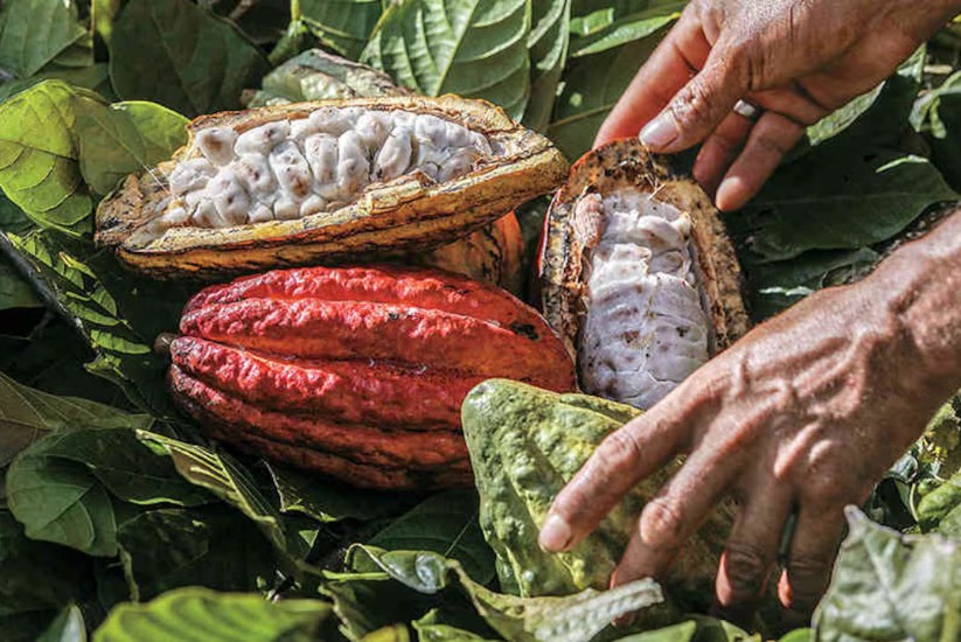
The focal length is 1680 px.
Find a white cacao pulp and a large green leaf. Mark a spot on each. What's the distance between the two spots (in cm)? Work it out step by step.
White cacao pulp: pixel (311, 166), depth: about 67.7 cm
Large green leaf: pixel (841, 202), depth: about 81.0 cm
Gap across the image: about 24.3 cm
Depth gap = 81.0 - 67.7 = 13.3 cm
Straight-line distance = sqrt(gap across the image^2 + depth gap^2) = sqrt(24.3^2 + 13.3^2) = 27.7 cm
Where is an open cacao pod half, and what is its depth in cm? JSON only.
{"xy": [325, 183], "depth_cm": 67.3}
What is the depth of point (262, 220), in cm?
67.1
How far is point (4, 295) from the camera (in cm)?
72.6
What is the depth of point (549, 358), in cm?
64.6
